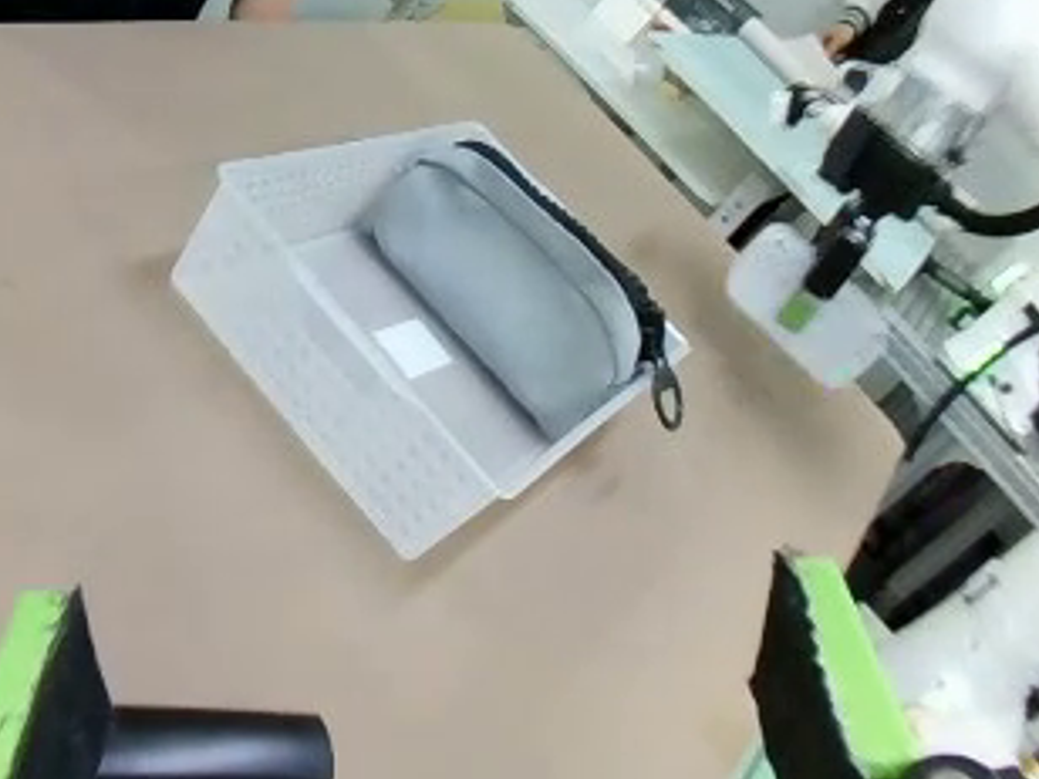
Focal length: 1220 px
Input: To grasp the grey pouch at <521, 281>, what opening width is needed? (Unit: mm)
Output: The width of the grey pouch at <521, 281> is 102 millimeters.
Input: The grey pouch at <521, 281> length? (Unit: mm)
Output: From one end to the other, the grey pouch at <521, 281> is roughly 185 millimeters.
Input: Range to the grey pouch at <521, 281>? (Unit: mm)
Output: The depth of the grey pouch at <521, 281> is 723 millimeters.
